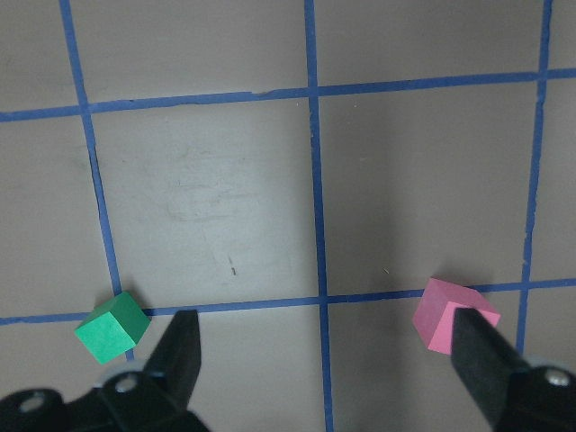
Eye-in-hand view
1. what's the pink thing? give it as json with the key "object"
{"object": "block"}
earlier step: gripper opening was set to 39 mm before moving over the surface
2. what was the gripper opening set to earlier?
it was set to 39 mm.
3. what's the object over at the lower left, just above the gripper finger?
it's a green cube.
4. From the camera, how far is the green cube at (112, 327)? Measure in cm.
The depth is 44.5 cm.
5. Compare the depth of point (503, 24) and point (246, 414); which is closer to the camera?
Point (503, 24) is the nearer one.
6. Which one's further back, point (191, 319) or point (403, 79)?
Point (403, 79) is the farther one.
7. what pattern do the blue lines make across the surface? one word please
grid
